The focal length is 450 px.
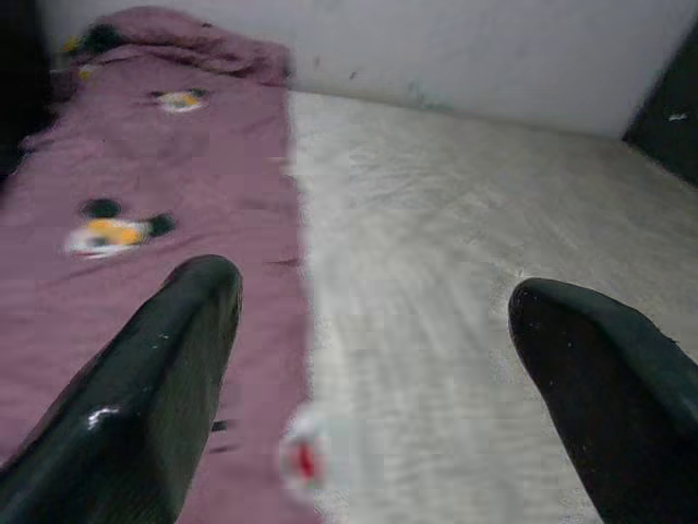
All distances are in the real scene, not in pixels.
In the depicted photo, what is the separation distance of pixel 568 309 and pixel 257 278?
55.4 centimetres

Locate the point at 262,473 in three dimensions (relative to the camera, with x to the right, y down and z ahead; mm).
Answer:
(-80, 193, 400)

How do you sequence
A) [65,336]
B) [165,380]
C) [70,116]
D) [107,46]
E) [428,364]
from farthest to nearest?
1. [107,46]
2. [70,116]
3. [428,364]
4. [65,336]
5. [165,380]

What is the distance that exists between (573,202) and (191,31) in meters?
1.031

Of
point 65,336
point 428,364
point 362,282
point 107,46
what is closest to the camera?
point 65,336

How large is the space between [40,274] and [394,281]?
0.475 metres

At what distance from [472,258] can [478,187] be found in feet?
0.991

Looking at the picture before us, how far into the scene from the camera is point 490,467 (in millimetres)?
485

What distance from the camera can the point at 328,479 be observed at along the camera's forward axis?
1.438ft

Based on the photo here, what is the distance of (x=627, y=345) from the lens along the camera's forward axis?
0.068m

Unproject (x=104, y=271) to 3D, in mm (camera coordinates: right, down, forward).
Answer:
(-316, 14, 566)

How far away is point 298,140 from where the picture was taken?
3.331ft

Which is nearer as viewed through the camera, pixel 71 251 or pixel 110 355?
pixel 110 355

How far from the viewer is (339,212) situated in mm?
816

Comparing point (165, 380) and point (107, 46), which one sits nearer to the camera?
point (165, 380)

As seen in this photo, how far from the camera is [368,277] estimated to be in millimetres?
691

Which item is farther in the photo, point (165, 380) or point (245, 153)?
point (245, 153)

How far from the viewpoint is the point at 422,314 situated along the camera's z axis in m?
0.650

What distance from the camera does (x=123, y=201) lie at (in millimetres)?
683

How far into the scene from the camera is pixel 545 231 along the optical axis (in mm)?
930

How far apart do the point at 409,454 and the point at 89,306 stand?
1.323 ft

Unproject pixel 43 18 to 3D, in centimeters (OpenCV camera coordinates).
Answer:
(-73.1, -57.5, 105.5)

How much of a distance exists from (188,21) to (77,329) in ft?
2.975
